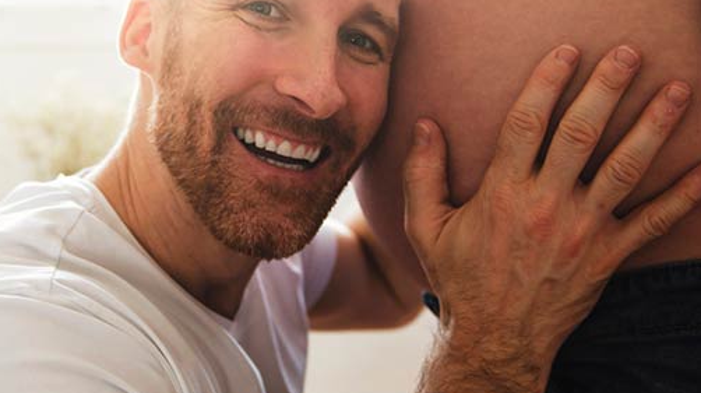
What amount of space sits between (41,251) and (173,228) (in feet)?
0.51

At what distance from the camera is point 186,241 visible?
995 millimetres

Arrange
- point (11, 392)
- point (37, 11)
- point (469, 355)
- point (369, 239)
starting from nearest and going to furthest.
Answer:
point (11, 392) → point (469, 355) → point (369, 239) → point (37, 11)

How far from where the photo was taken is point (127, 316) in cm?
85

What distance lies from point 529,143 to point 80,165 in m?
1.37

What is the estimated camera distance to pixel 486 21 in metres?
0.86

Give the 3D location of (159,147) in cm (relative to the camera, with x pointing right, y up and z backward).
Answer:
(-19, 5, -97)

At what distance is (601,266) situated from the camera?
2.71 ft

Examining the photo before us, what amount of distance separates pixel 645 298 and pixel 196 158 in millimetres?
414

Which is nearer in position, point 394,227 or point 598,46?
point 598,46

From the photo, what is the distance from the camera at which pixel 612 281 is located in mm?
855

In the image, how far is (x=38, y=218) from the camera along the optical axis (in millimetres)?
909

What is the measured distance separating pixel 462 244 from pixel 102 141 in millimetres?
1301

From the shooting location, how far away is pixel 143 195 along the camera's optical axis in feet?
3.25

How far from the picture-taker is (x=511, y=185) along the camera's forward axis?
0.84 metres

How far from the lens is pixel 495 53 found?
2.80 ft

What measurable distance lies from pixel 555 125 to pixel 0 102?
179 cm

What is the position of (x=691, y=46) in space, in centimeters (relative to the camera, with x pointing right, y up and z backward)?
(26, 12, -79)

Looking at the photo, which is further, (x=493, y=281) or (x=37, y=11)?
(x=37, y=11)

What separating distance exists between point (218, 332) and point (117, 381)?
199 millimetres

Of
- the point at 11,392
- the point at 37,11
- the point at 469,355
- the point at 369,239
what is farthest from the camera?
the point at 37,11

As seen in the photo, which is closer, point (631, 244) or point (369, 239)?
point (631, 244)

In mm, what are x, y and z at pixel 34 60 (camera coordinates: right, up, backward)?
(-761, 325, -2346)
